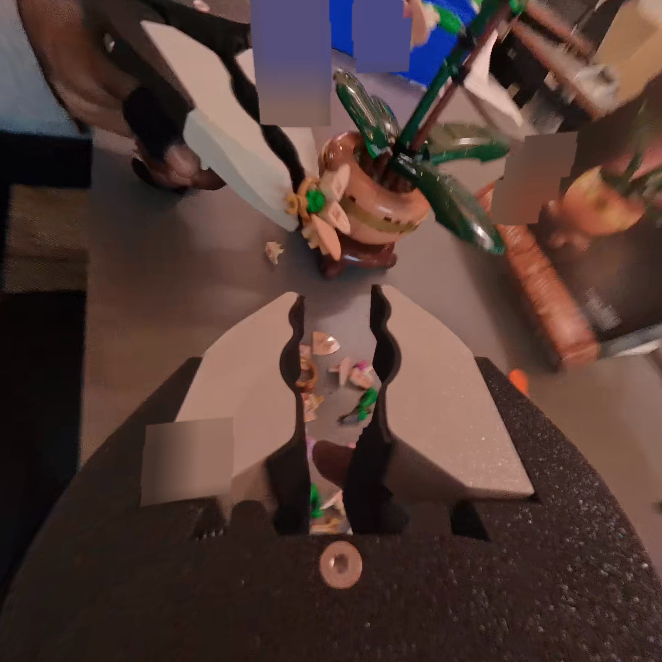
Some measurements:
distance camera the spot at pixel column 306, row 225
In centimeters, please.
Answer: 14.3
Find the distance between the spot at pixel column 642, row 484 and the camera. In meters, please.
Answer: 0.296
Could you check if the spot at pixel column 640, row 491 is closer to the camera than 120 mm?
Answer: Nope.
